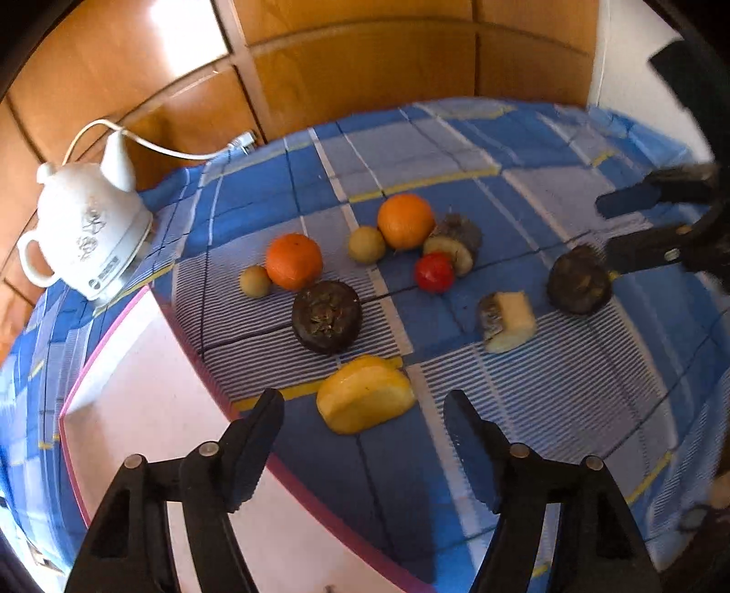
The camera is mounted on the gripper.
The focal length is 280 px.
Q1. is the small red fruit near column 434, row 270 over 0.5 inches wide
(Y/N)
A1. Y

Q2. Pick the nearer of the yellow fruit near column 366, row 394 and the small red fruit near column 434, row 270.
A2. the yellow fruit

